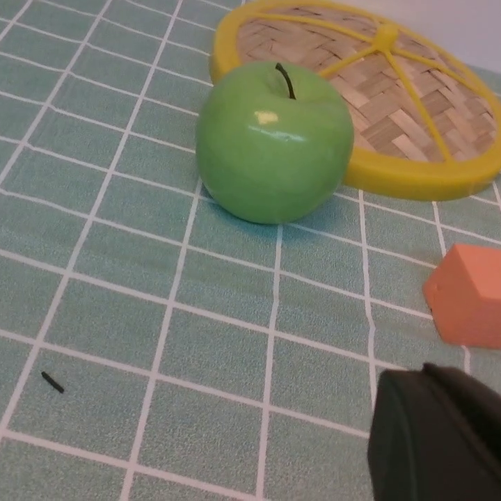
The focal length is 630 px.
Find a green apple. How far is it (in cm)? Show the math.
Pixel: (273, 134)
Edge pixels: (251, 221), (293, 64)
Size in pixels = √((293 − 251)² + (221 − 64)²) = 163 px
Physical size ≈ 8.2 cm
Depth = focal length × physical size / size in pixels = 630 × 8.2 / 163 = 31.7 cm
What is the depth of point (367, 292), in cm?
32.5
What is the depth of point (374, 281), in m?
0.333
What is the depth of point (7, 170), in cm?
32.2
